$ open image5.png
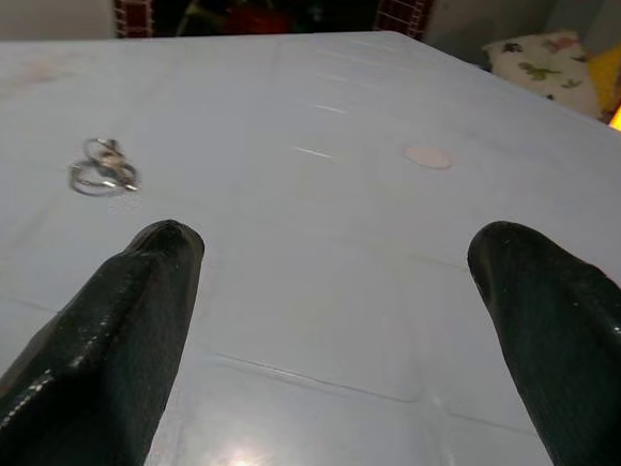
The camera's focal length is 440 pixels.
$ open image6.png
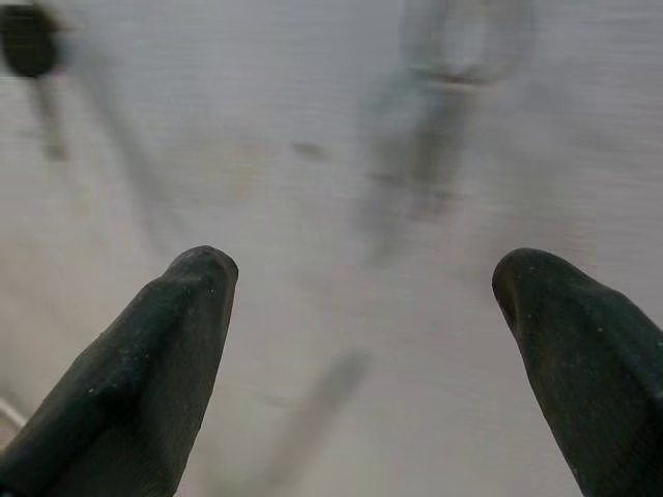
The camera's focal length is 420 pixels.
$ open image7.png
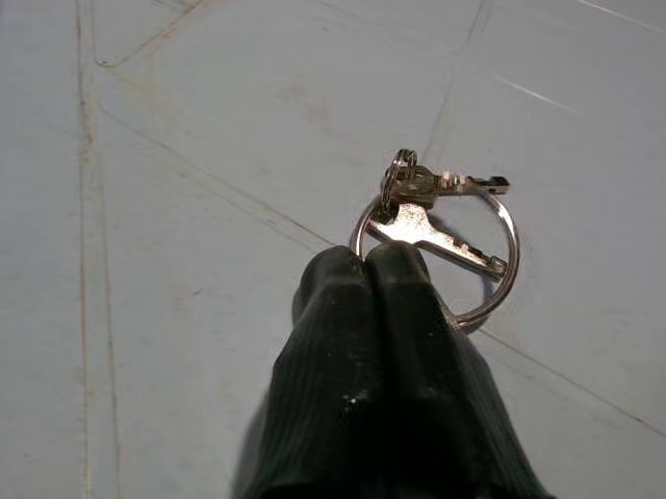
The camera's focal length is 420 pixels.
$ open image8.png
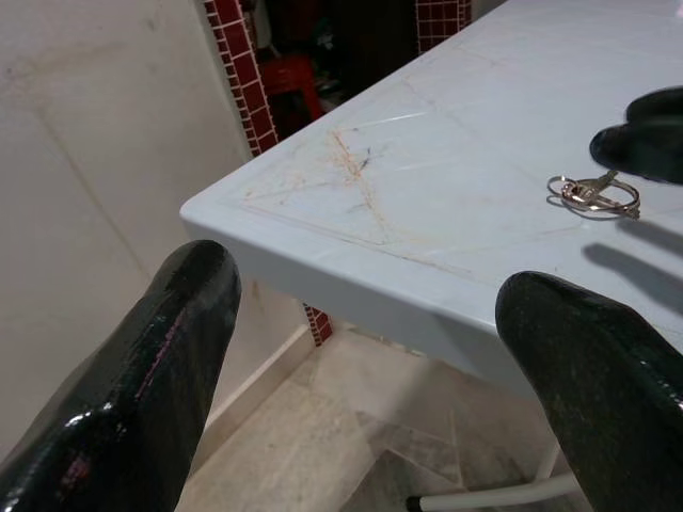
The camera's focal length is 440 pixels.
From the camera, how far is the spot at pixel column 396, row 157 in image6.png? 14.6 cm
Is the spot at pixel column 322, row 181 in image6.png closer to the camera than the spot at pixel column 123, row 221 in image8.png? yes
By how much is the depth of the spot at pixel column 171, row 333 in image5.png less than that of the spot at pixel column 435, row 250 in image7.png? 3.6 cm
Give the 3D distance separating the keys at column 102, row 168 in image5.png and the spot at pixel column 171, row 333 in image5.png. 25.7 cm
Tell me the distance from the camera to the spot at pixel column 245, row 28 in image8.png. 74.8 cm
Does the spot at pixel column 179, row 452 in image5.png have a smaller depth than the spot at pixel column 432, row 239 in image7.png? no
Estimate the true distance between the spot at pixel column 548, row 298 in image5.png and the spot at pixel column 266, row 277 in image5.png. 18.5 cm
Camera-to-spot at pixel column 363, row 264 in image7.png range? 9.5 cm
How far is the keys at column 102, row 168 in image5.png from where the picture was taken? 30.2 cm
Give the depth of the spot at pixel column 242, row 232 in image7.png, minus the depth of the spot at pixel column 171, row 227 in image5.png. 2.6 cm
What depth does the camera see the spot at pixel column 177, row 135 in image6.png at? 20.0 cm
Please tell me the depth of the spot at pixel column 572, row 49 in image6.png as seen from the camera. 10.6 cm
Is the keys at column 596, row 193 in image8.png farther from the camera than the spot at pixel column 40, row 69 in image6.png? yes
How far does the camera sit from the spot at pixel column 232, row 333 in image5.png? 21.2 cm
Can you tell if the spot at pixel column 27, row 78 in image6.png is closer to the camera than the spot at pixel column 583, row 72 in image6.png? no
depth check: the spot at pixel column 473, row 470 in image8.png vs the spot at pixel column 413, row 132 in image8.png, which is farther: the spot at pixel column 473, row 470 in image8.png
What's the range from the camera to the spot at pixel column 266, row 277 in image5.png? 24.5 cm
